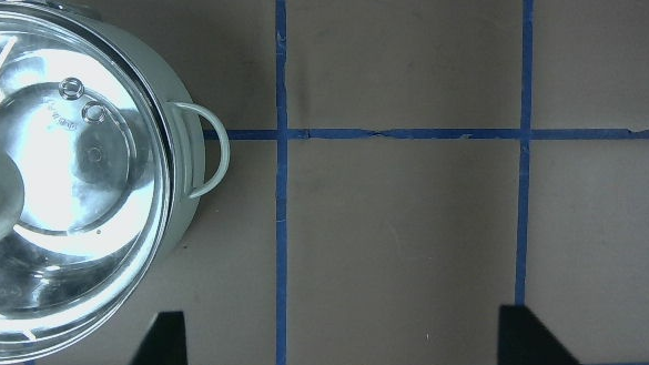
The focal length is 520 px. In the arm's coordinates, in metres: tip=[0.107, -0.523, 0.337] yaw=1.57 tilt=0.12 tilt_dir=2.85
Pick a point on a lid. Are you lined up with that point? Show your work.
Lid: pixel (56, 152)
Spot straight below the gripper: (303, 194)
Error right in the picture ≈ -0.213 m
Error up in the picture ≈ 0.048 m
Picture right, in the arm's axes = (cos(yaw), sin(yaw)) = (cos(1.57), sin(1.57)) = (0.001, 1.000)
Picture up, in the arm's axes = (-sin(yaw), cos(yaw)) = (-1.000, 0.001)
Move = error right · picture right + error up · picture up = -0.213 · (0.001, 1.000) + 0.048 · (-1.000, 0.001) = (-0.048, -0.213) m
Target = tip + move = (0.107, -0.523) + (-0.048, -0.213) = (0.059, -0.736) m
Distance to move = √((-0.048)² + (-0.213)²) = 0.218 m
Lined up (within 0.02 m)? 0.218 ≥ 0.02, so no
